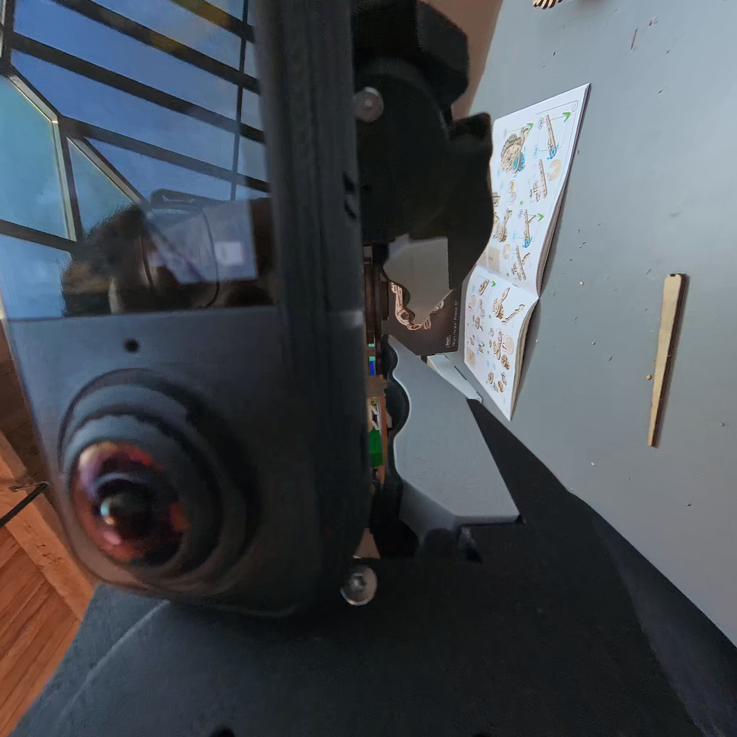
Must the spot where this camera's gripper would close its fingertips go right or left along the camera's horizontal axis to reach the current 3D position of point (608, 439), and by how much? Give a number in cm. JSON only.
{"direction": "right", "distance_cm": 17.9}

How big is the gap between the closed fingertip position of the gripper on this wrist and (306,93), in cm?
11.7

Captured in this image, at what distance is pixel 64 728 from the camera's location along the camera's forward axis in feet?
0.124

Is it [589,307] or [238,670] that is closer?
[238,670]

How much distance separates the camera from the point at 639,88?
0.597ft

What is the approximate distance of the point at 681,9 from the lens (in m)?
0.157

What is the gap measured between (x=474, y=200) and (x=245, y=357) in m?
0.078

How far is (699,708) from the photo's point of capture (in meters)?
0.165

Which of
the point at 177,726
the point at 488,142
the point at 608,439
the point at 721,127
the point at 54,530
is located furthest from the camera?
the point at 54,530

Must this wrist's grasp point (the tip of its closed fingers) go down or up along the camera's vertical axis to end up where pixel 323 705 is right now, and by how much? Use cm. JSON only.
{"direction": "down", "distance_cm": 5.7}

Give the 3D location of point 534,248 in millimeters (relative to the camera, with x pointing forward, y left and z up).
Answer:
(281, -150, 109)

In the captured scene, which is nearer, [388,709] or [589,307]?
[388,709]

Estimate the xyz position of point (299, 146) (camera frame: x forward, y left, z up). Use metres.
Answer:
(0.038, 0.009, 0.028)

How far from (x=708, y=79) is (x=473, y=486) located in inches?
9.14

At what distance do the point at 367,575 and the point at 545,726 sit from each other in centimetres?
2.7

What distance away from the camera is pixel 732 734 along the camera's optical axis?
0.151m

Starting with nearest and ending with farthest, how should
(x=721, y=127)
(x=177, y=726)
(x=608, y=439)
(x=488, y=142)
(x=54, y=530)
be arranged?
(x=177, y=726) < (x=488, y=142) < (x=721, y=127) < (x=608, y=439) < (x=54, y=530)

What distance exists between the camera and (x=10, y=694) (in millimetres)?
2129

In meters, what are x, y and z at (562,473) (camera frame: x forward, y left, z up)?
(0.285, -0.179, -0.097)

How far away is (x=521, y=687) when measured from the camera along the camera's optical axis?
4.0cm

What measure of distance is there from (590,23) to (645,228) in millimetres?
150

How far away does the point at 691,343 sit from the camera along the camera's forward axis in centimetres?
16.8

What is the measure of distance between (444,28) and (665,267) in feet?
0.647

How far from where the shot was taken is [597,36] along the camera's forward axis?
20.5 centimetres

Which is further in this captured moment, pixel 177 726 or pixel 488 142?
pixel 488 142

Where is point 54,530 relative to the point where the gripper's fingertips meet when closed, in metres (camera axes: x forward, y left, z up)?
(2.098, 2.287, -1.195)
